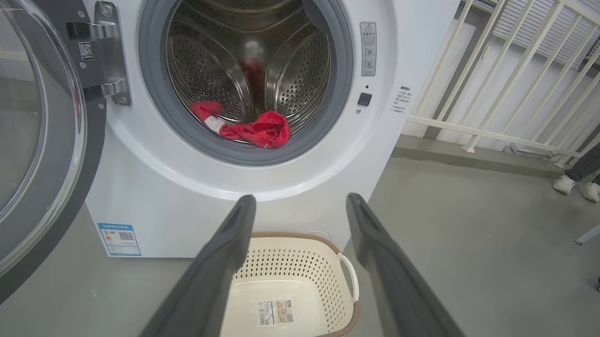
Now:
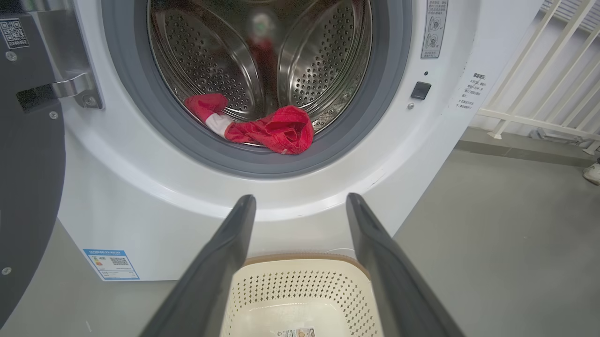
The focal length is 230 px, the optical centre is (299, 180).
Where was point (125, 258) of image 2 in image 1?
[132, 233]
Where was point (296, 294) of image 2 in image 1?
[276, 272]
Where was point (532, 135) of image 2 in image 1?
[506, 150]
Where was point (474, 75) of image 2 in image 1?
[401, 87]
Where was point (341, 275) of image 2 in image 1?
[315, 254]
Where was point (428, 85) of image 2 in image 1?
[369, 95]
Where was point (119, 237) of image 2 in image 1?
[130, 212]
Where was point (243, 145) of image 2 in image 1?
[233, 141]
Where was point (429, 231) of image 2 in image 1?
[402, 230]
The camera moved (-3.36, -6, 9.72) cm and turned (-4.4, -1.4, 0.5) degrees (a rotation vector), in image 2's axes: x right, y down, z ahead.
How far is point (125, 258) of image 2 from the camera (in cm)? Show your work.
In image 1: (132, 233)
Lens distortion: small
Corrected for the turn = (132, 233) rotated by (4.4, 1.4, -0.5) degrees = (143, 215)
Shift in y = 215 − 258 = -43 px
Pixels from centre = 215 − 180 = 35 px
Depth = (focal length × move down − pixels from centre × move ahead) ÷ shift = (230 × (-6) − 35 × 9.72) ÷ (-43) = (-1380 − 340.2) ÷ (-43) = -1720.2 ÷ (-43) = 40.0 cm
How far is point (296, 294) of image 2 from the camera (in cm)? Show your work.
In image 1: (276, 272)
Lens distortion: small
Corrected for the turn = (276, 272) rotated by (4.4, 1.4, -0.5) degrees = (283, 252)
Shift in y = 252 − 294 = -42 px
Pixels from centre = 252 − 180 = 72 px
Depth = (focal length × move down − pixels from centre × move ahead) ÷ shift = (230 × (-6) − 72 × 9.72) ÷ (-42) = (-1380 − 699.84) ÷ (-42) = -2079.84 ÷ (-42) = 49.5 cm
